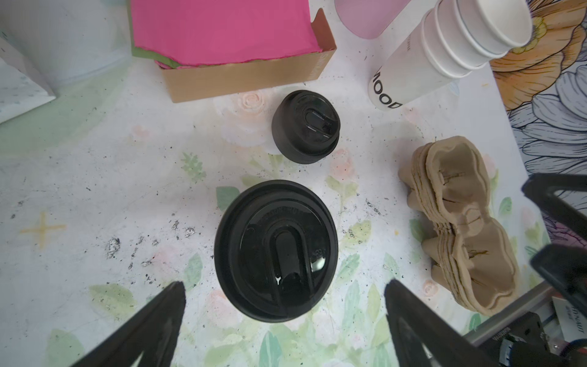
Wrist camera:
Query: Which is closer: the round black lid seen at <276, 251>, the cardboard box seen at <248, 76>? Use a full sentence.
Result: From the camera's viewpoint, the closer of the round black lid seen at <276, 251> and the cardboard box seen at <248, 76> is the round black lid.
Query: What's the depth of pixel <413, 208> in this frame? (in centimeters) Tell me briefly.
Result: In this image, the depth of pixel <413, 208> is roughly 32.3cm.
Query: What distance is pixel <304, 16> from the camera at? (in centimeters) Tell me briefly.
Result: The depth of pixel <304, 16> is 28.7cm.
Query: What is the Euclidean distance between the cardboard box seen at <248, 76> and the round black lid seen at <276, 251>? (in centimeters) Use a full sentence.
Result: A straight line from the cardboard box seen at <248, 76> to the round black lid seen at <276, 251> would be 19.8cm long.
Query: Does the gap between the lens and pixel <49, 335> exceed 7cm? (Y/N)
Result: Y
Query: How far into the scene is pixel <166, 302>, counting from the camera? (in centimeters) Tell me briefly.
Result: The camera sees pixel <166, 302> at a depth of 8.2cm.
